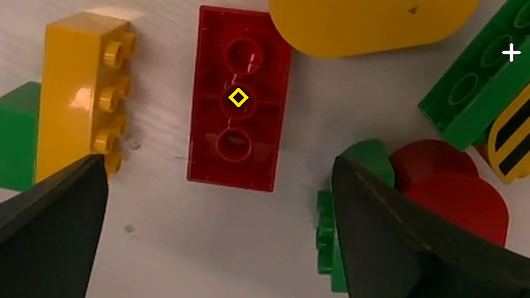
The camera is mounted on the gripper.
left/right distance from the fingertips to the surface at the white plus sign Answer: 4 inches right
